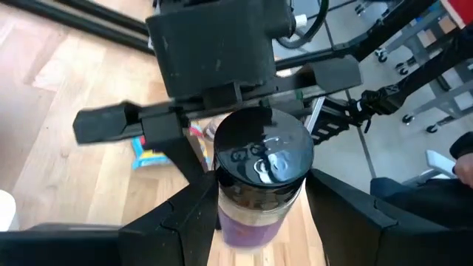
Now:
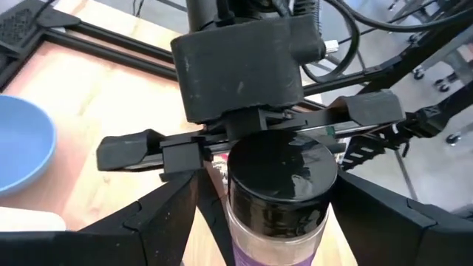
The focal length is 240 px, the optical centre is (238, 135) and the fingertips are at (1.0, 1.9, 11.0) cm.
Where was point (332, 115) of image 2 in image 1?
[300, 80]
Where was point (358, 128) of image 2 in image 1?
[323, 92]
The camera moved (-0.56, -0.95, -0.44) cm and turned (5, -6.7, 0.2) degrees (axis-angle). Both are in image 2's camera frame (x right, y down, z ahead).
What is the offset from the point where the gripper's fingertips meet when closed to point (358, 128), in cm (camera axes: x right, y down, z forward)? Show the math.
Match in image 1: (323, 92)
Lens distortion: small
With the camera's turn undone = (323, 92) rotated by (-5, 6.7, -0.2) degrees = (355, 111)
Shift in y = 111 - 128 = -17 px
Pixels from centre = 111 - 135 = -24 px
Depth = (focal length * move down - pixels from centre * move ahead) / shift = (240 * (-0.95) - (-24) * (-0.44)) / (-17) = (-228 - 10.56) / (-17) = -238.56 / (-17) = 14.0 cm
Right of the camera = (x - centre x) * depth / focal length = (358 - 238) * 14.0 / 240 = 7.0 cm
Down from the camera = (y - centre y) * depth / focal length = (128 - 135) * 14.0 / 240 = -0.4 cm
From the fingertips = (right, down, depth) - fingertips = (7.0, -0.4, 14.0) - (1.0, 1.9, 11.0) = (6.0, -2.3, 3.0) cm
If I closed now, would that point be between the fingertips? no
